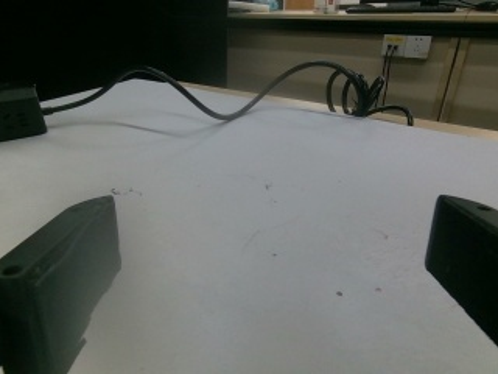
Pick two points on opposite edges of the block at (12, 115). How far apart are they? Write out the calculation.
True span ≈ 5.7 cm
Edges: (7, 86), (17, 137)
Span in pixels = √((17 - 7)² + (137 - 86)²) = 52 px
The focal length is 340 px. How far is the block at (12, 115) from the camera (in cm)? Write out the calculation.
Depth = focal length × true span / span in pixels = 340 × 5.7 / 52 = 37.3 cm
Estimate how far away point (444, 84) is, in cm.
129.8
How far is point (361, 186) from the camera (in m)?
0.285
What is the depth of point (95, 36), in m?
0.958
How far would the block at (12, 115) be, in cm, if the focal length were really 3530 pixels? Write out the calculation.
Depth = focal length × true span / span in pixels = 3530 × 5.7 / 52 = 386.9 cm
